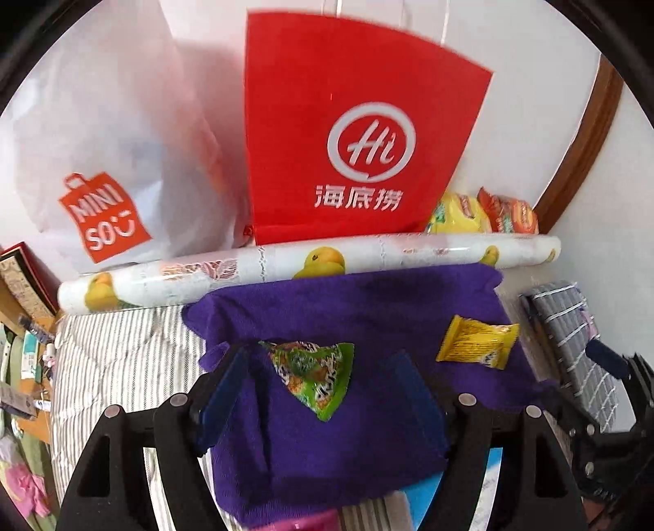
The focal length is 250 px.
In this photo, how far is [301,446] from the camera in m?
0.182

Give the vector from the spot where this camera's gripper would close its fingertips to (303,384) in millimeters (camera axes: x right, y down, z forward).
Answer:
(-15, 47, 64)

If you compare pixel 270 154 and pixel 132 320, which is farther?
pixel 132 320

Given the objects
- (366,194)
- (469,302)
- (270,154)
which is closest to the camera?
(270,154)

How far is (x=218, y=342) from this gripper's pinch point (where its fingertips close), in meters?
0.113

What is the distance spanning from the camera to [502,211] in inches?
15.04

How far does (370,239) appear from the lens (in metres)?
0.259

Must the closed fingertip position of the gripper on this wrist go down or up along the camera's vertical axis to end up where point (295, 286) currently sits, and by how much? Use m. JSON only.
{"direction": "up", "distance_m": 0.032}

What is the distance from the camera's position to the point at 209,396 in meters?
0.073

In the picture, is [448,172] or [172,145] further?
[448,172]

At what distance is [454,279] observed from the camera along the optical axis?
0.287m

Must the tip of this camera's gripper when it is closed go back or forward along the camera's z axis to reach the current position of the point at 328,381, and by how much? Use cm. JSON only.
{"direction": "forward", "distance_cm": 6.2}

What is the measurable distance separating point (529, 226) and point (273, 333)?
549 mm

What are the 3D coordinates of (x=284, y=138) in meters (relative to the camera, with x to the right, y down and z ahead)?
(-0.032, -0.123, 0.186)

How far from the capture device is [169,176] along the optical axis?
165 mm

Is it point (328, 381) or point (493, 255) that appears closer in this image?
point (328, 381)

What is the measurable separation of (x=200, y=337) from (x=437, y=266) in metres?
0.281

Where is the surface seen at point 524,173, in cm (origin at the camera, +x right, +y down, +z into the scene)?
(44.7, -24.6, 38.2)

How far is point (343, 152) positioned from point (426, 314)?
0.199 meters

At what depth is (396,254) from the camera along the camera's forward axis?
262mm

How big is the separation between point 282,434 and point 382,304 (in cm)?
17.0

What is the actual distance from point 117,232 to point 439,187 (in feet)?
1.150

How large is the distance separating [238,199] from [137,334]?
0.651 feet

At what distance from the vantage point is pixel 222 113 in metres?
0.229

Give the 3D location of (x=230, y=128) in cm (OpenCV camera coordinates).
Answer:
(-11.2, -18.7, 24.6)

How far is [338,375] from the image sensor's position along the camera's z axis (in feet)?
0.660

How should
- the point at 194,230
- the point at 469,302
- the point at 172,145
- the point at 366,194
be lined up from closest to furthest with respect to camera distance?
the point at 172,145 → the point at 194,230 → the point at 366,194 → the point at 469,302
